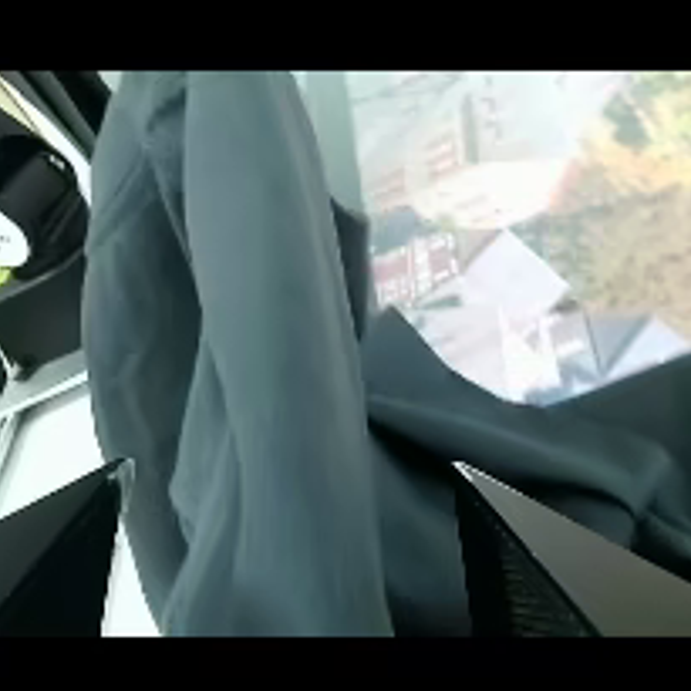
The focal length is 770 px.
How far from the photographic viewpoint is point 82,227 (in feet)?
1.967

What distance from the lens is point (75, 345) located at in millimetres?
667

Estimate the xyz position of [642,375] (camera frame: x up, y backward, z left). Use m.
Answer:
(-0.016, -0.399, -0.147)

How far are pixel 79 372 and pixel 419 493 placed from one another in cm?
37.2

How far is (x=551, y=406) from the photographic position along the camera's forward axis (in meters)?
0.406

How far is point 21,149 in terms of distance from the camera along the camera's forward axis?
1.845ft

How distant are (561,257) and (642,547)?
21.2 centimetres

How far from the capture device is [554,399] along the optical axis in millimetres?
407

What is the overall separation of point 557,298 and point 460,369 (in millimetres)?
71

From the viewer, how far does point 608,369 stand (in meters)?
0.408

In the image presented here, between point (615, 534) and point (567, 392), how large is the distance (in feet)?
0.310

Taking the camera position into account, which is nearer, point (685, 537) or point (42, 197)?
point (685, 537)

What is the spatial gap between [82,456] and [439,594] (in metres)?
0.328

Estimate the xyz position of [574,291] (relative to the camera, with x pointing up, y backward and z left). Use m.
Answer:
(0.030, -0.459, -0.131)

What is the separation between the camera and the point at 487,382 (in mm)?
435

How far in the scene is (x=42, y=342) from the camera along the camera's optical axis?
659mm

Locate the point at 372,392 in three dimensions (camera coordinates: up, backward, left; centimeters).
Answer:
(-2.8, -46.3, -1.6)

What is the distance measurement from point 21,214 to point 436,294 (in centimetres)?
30.8

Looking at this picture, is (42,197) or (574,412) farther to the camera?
(42,197)

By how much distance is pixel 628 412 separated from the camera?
38.6 centimetres
